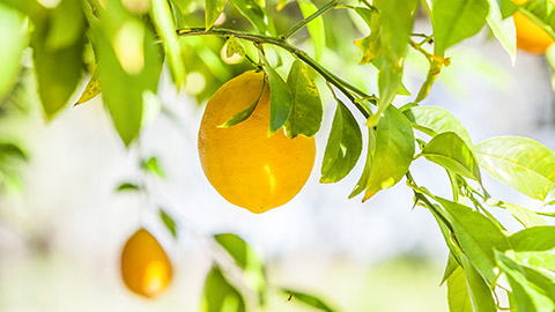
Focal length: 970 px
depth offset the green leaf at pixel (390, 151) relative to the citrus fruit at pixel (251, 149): -7.6 cm.
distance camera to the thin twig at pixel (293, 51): 54.6 cm.
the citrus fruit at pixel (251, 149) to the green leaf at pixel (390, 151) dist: 10.6 cm.
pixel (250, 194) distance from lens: 59.0 cm.
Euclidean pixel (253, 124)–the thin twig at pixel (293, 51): 5.4 cm.
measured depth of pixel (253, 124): 57.3 cm.
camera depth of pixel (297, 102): 54.5 cm.
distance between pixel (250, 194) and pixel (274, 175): 2.1 cm.
